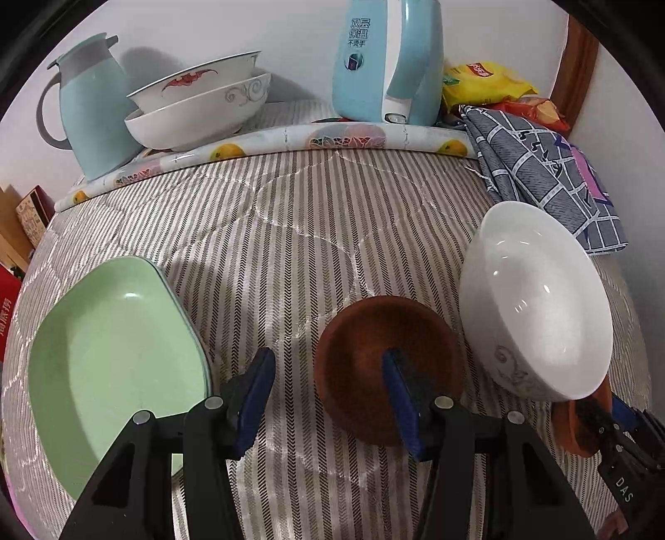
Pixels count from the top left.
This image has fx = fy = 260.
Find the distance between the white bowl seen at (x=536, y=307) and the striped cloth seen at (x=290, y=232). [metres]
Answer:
around 0.190m
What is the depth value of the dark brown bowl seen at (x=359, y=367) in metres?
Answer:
around 0.122m
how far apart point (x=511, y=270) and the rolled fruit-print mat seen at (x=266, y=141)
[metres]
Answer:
around 0.243m
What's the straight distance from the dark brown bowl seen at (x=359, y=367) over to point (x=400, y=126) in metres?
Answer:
around 0.240m
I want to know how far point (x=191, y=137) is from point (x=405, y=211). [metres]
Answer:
around 0.231m
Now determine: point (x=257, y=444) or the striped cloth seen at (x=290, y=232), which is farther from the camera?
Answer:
the striped cloth seen at (x=290, y=232)
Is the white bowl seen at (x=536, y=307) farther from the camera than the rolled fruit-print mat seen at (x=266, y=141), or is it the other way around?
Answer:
the rolled fruit-print mat
